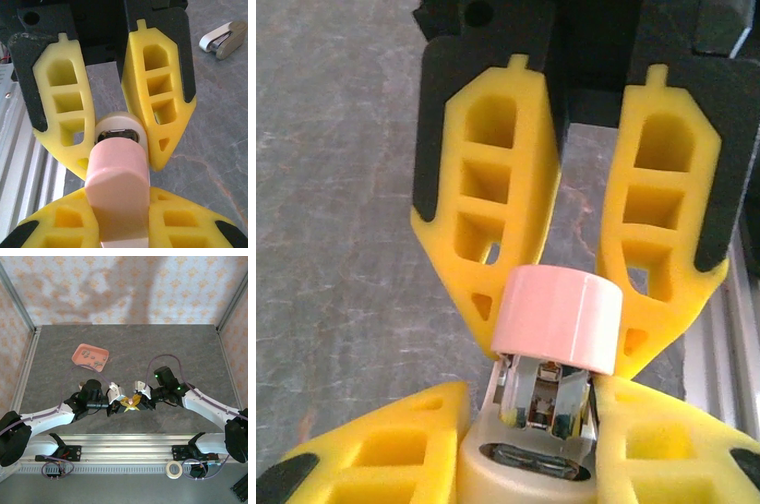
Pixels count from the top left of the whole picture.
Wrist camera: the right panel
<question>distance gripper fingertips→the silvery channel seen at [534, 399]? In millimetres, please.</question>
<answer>21</answer>
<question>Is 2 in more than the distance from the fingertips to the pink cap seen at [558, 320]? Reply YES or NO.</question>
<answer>YES</answer>
